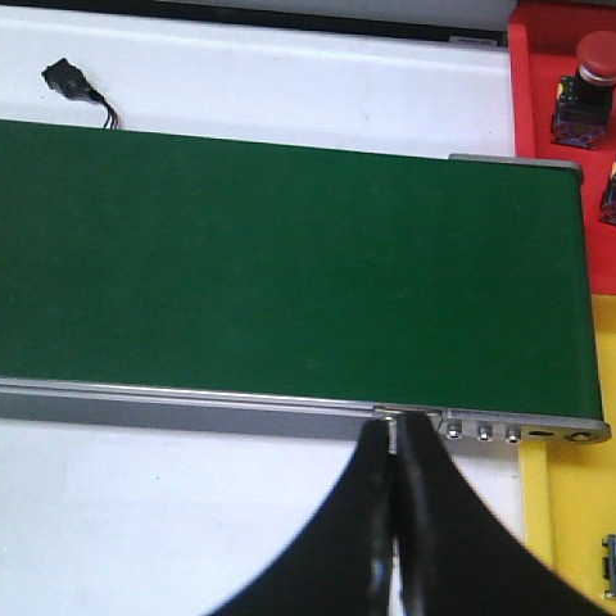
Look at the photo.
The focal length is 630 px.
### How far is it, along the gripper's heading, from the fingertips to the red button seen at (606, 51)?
It's 33.3 centimetres.

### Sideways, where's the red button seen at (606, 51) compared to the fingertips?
13.0 centimetres right to line up with the red button seen at (606, 51).

